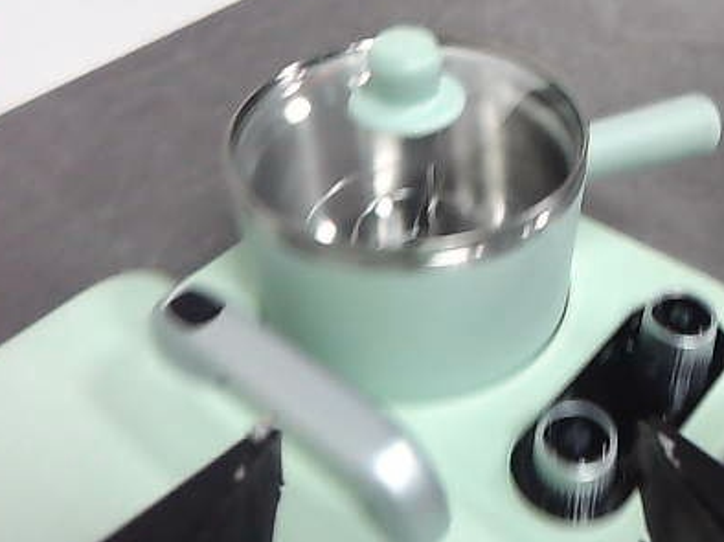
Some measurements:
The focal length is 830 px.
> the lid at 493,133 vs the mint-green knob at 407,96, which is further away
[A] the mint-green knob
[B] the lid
[B] the lid
